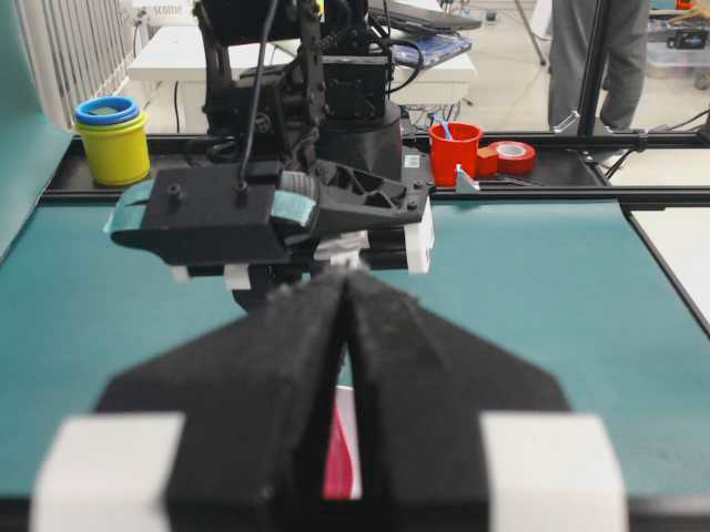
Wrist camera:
which is deeper the point at 567,238 or the point at 399,406
a) the point at 399,406
b) the point at 567,238
Answer: b)
Is it the case that the point at 64,195 lies farther from the camera than the point at 257,350?
a) Yes
b) No
Answer: a)
The point at 399,406 from the point at 257,350, distance?
Answer: 0.018 m
how far away is the point at 138,270 from the point at 64,195
a) 0.344 m
b) 0.190 m
Answer: b)
What's the distance to the point at 201,283 from the camera position?
a) 0.383 m
b) 0.675 m
Answer: b)
is the point at 138,270 further away than 0.3 m from cam
a) No
b) Yes
Answer: b)
What's the range from the camera to the point at 595,255?
a) 0.377 m
b) 0.718 m
Answer: b)
What's the as-the-crow-flies distance from the point at 567,238 to the point at 595,255?
a) 0.020 m
b) 0.039 m
Answer: b)
